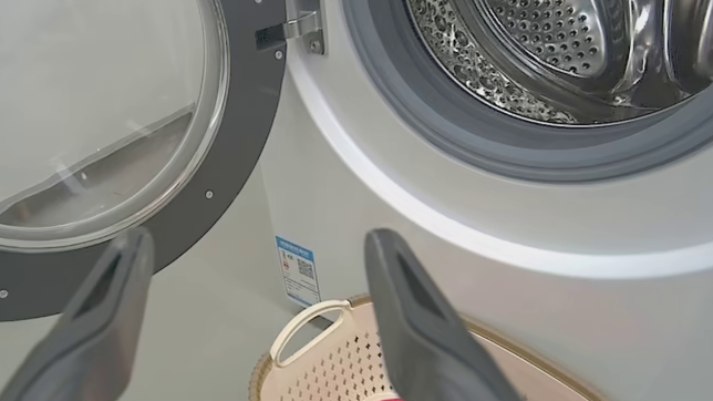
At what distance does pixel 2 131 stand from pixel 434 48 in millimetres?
384

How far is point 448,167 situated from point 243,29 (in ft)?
0.768

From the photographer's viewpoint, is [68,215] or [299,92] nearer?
[68,215]

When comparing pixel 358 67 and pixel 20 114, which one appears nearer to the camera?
pixel 20 114

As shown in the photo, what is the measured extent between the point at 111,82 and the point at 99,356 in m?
0.399

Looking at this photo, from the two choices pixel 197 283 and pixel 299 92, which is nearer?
pixel 299 92

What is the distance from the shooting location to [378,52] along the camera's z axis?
20.83 inches

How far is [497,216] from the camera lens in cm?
54.6

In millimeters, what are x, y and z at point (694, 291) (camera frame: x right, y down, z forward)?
(249, 70, 458)

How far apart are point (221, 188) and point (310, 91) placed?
5.81 inches

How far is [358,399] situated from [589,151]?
1.213 ft

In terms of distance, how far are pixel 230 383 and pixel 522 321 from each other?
1.293ft

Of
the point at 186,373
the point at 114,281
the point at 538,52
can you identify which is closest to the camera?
the point at 114,281

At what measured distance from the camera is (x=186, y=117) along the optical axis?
0.486 meters

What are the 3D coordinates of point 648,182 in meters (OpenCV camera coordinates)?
(0.214, -0.013, 0.460)

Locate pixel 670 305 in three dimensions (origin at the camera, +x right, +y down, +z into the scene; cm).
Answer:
(24.1, 8.3, 47.3)

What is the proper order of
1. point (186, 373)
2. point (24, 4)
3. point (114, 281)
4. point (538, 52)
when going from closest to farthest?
point (114, 281) < point (24, 4) < point (538, 52) < point (186, 373)

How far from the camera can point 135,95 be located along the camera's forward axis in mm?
447

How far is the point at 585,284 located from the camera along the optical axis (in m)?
0.505

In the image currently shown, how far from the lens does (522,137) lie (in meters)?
0.513

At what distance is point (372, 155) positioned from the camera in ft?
1.966

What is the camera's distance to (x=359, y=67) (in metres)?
0.551

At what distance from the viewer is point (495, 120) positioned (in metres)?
0.529
